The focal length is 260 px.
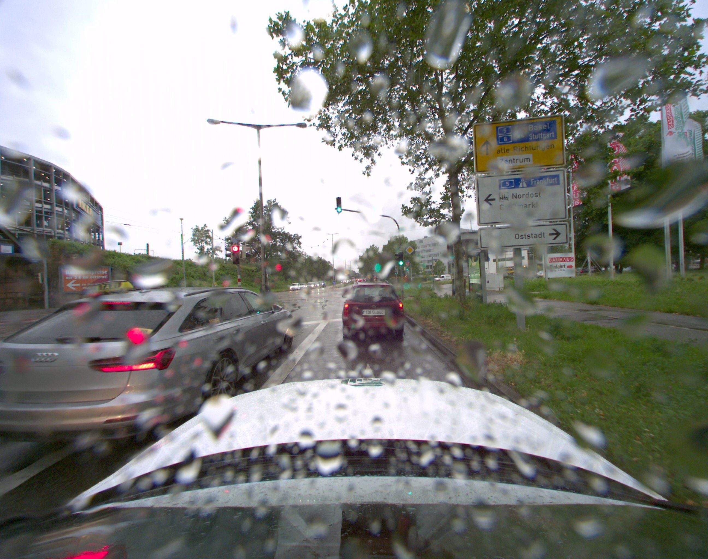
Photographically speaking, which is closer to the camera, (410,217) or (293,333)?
(293,333)

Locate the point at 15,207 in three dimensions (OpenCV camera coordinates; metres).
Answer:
(-66.29, -13.46, 51.21)

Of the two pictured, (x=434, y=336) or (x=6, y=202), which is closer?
(x=434, y=336)

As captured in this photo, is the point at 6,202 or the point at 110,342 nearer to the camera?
the point at 110,342

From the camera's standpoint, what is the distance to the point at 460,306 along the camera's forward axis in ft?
26.8

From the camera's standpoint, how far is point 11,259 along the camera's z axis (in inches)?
1050

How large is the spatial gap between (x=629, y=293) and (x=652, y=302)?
7.20 feet

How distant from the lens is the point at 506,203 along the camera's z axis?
612cm

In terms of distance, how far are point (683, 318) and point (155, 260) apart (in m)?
52.1

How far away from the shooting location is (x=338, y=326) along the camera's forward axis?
6463mm

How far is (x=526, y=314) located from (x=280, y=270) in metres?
55.1

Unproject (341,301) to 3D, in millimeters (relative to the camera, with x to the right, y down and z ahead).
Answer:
(-442, 566, 6553)

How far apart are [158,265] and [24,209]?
4350 cm

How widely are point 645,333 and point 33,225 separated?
283 feet

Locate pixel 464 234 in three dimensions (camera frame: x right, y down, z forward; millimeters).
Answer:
(2550, -1040, 6397)

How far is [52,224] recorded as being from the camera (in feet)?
184

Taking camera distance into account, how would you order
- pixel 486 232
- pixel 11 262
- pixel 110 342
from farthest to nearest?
pixel 11 262, pixel 486 232, pixel 110 342

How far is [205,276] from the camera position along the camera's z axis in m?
47.2

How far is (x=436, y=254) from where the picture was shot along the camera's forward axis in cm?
653

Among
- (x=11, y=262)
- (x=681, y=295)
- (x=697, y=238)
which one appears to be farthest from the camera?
(x=11, y=262)

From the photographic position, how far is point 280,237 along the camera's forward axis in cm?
6655

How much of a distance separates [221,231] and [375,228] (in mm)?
53868

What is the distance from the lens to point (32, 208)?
53092 millimetres
